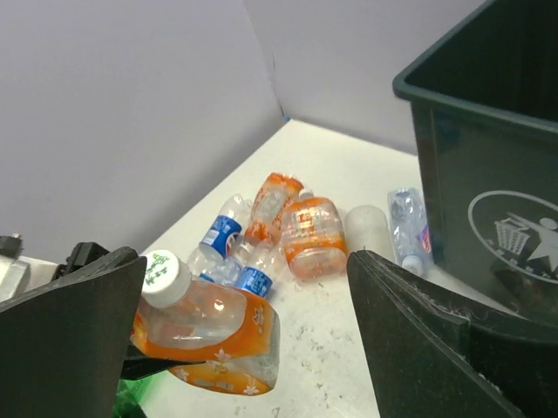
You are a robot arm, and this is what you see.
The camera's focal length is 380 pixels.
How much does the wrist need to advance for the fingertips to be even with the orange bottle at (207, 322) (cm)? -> 1.7cm
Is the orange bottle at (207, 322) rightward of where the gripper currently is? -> No
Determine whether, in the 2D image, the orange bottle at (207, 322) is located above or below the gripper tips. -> Below
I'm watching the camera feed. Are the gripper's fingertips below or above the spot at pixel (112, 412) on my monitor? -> Above
